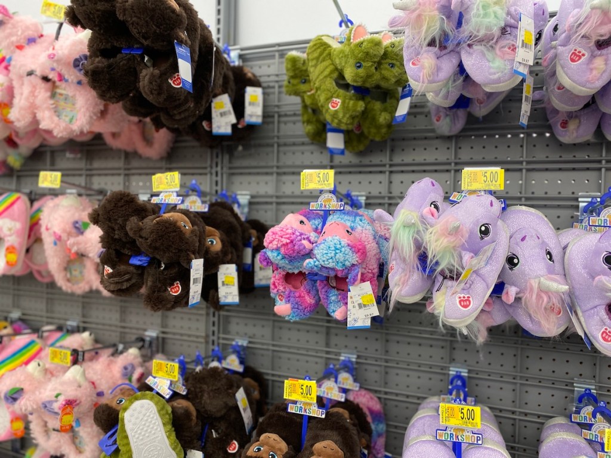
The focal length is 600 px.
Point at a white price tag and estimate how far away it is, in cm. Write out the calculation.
Position in the image: (527, 101)
Edge pixels: (523, 127), (529, 74)
Span in the image = sqrt((529 - 523)^2 + (127 - 74)^2) = 53 px
Actual span: about 7.8 cm
Distance from the camera = focal length * actual span / span in the image = 600 * 7.8 / 53 = 88.3 cm
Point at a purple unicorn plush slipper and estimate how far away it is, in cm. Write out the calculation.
Position in the image: (460, 251)
Edge pixels: (453, 325), (478, 194)
Span in the image = sqrt((478 - 453)^2 + (325 - 194)^2) = 133 px
Actual span: about 18.1 cm
Distance from the camera = focal length * actual span / span in the image = 600 * 18.1 / 133 = 81.7 cm
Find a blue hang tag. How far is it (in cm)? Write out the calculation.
Position in the image: (184, 66)
Edge pixels: (180, 43), (189, 92)
Span in the image = sqrt((189 - 180)^2 + (92 - 43)^2) = 50 px
Actual span: about 7.7 cm
Distance from the camera = focal length * actual span / span in the image = 600 * 7.7 / 50 = 92.4 cm
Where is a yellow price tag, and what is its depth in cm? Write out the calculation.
Position in the image: (483, 179)
Edge pixels: (462, 179), (504, 179)
Span in the image = 504 - 462 = 42 px
Actual span: about 6.0 cm
Distance from the camera = focal length * actual span / span in the image = 600 * 6.0 / 42 = 85.7 cm
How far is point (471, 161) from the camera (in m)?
1.04
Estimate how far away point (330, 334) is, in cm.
115.4
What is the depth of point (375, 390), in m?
1.12
